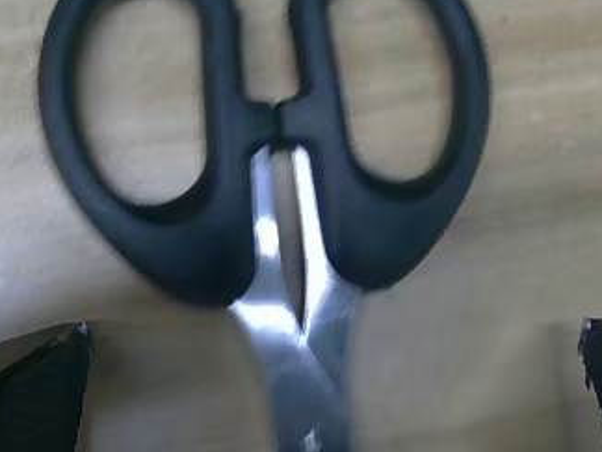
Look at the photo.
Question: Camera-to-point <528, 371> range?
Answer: 4.4 in

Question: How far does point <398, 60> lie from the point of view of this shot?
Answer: 4.5 in

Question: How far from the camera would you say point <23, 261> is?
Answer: 4.0 in

